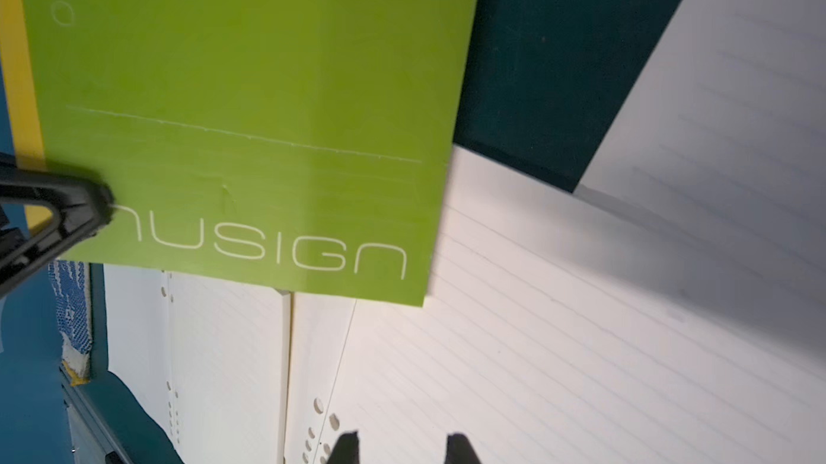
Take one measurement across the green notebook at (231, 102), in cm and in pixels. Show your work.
True span: about 15.0 cm
Opposite edges: (9, 102), (457, 102)
Span in the image = 457 - 9 = 448 px
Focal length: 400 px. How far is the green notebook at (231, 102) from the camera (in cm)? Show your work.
Depth = focal length * true span / span in the image = 400 * 15.0 / 448 = 13.4 cm
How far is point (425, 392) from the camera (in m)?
0.17
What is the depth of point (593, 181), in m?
0.12
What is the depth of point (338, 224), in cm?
15.2
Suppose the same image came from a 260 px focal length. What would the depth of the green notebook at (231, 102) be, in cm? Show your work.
Depth = focal length * true span / span in the image = 260 * 15.0 / 448 = 8.7 cm
